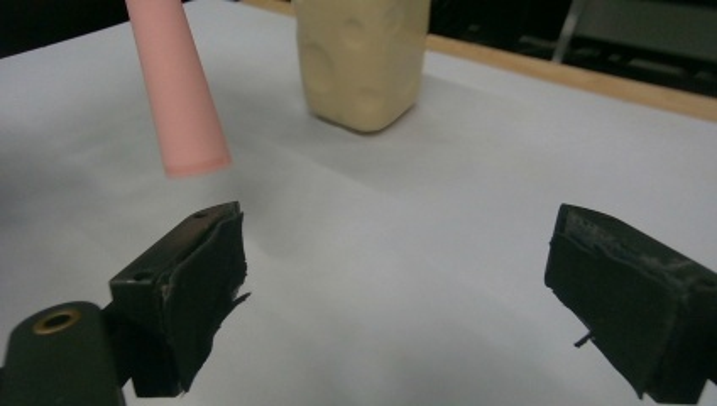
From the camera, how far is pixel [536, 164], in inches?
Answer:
It's roughly 10.7 inches from the lens.
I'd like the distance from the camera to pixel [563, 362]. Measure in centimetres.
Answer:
Depth: 16.9 centimetres.
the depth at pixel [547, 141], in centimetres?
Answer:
The camera is 29.1 centimetres from pixel [547, 141].
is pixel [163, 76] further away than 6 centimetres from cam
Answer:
yes
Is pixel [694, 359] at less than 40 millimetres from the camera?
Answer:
no
